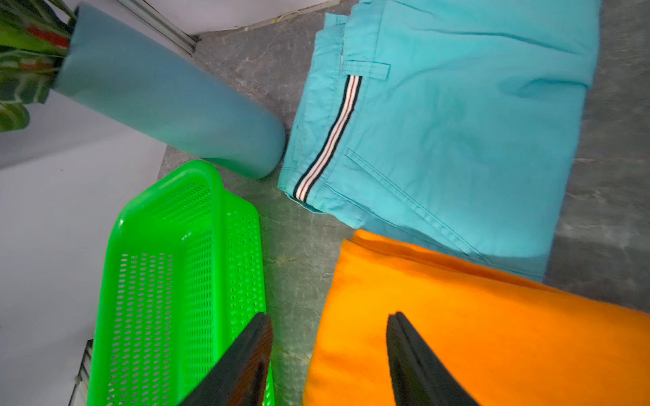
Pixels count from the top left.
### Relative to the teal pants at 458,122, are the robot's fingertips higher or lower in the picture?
lower

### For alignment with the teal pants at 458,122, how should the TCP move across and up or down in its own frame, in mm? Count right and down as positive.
[109, -58]

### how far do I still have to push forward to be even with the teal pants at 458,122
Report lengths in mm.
133

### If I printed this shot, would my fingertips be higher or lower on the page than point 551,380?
higher

